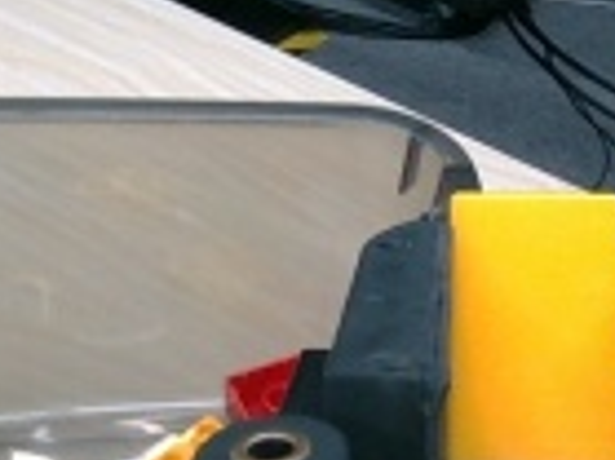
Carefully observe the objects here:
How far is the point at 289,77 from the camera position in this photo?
575 mm

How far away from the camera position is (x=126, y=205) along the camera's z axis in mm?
332

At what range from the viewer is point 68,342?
1.193 feet

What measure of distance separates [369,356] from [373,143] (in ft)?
0.799

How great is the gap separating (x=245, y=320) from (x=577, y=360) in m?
0.272

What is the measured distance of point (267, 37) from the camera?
72.98 inches

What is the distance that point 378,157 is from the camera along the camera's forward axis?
318mm

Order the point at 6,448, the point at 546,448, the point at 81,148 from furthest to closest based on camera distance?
the point at 6,448
the point at 81,148
the point at 546,448

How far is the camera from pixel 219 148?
321mm

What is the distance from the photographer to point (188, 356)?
0.371 m

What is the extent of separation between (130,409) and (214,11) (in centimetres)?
154.5

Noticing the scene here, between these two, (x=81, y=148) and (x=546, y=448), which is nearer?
(x=546, y=448)

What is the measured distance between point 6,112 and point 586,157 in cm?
144.0

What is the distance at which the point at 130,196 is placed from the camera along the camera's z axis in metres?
0.330

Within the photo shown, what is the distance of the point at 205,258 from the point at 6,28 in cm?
30.8

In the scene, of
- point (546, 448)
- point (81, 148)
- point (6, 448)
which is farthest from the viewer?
point (6, 448)

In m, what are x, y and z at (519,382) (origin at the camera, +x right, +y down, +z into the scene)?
(0.021, 0.015, 0.094)

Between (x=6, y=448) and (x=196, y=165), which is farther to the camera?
(x=6, y=448)

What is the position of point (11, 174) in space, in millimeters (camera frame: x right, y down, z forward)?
(-91, -17, 322)

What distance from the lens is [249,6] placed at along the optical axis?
74.27 inches

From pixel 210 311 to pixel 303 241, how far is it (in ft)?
0.151

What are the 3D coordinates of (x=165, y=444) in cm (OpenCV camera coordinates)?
(-5.0, 7.9, 36.8)
